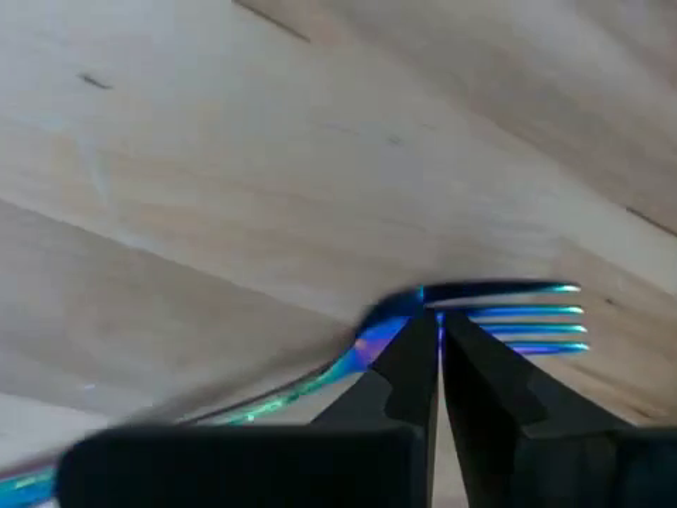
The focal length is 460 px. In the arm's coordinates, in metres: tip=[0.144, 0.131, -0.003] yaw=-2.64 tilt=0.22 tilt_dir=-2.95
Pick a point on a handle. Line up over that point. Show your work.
Handle: at (267, 407)
Where the gripper would land: (430, 305)
Error right in the picture: about -0.044 m
Error up in the picture: about -0.025 m
Picture right, in the arm's axes = (cos(yaw), sin(yaw)) = (cos(-2.64), sin(-2.64)) = (-0.877, -0.481)
Picture up, in the arm's axes = (-sin(yaw), cos(yaw)) = (0.481, -0.877)
Move = error right * picture right + error up * picture up = -0.044 * (-0.877, -0.481) + (-0.025) * (0.481, -0.877) = (0.027, 0.043) m
New position = tip + move = (0.144, 0.131) + (0.027, 0.043) = (0.171, 0.174) m
Distance to move = sqrt(0.027^2 + 0.043^2) = 0.051 m
Lined up before moving (within 0.02 m)? 0.051 >= 0.02, so no
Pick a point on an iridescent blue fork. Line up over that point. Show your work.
Iridescent blue fork: at (515, 323)
Where the gripper would land: (430, 305)
Error right in the picture: about 0.024 m
Error up in the picture: about -0.009 m
Picture right, in the arm's axes = (cos(yaw), sin(yaw)) = (cos(-2.64), sin(-2.64)) = (-0.877, -0.481)
Picture up, in the arm's axes = (-sin(yaw), cos(yaw)) = (0.481, -0.877)
Move = error right * picture right + error up * picture up = 0.024 * (-0.877, -0.481) + (-0.009) * (0.481, -0.877) = (-0.025, -0.004) m
New position = tip + move = (0.144, 0.131) + (-0.025, -0.004) = (0.119, 0.127) m
Distance to move = sqrt((-0.025)^2 + (-0.004)^2) = 0.025 m
Lined up before moving (within 0.02 m)? 0.025 >= 0.02, so no
